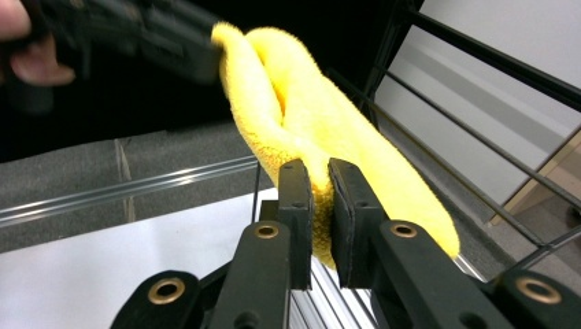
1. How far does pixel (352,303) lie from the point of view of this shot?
0.37 m
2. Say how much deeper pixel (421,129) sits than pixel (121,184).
0.30 m
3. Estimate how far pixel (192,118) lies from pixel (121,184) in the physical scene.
0.44 m
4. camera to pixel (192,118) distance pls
1.45 m
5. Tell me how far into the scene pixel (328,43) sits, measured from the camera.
1.38 m
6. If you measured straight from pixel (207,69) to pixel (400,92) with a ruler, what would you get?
1.64 m
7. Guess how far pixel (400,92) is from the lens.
1.63 m
